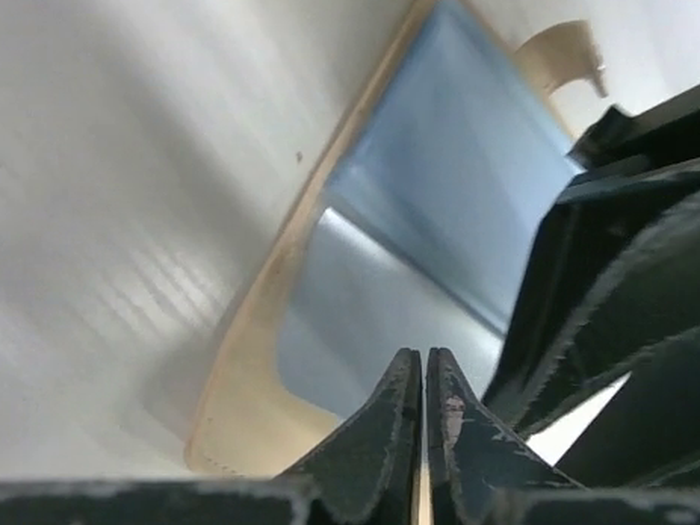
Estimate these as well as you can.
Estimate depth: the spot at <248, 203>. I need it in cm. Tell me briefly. Maybe 16.6 centimetres.
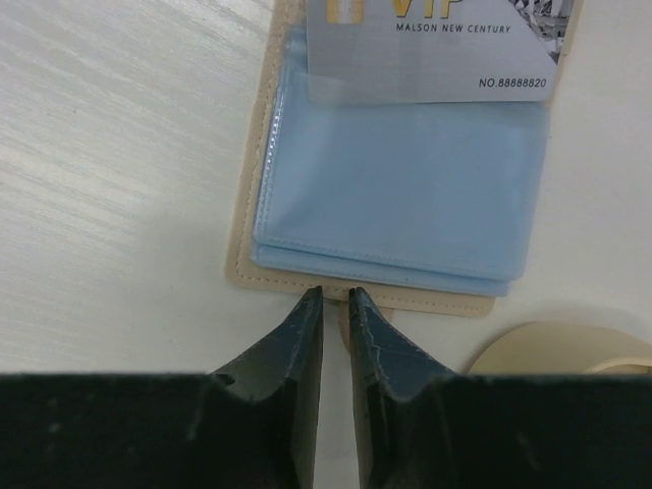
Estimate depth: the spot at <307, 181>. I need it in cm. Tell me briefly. Maybe 13.5 centimetres.
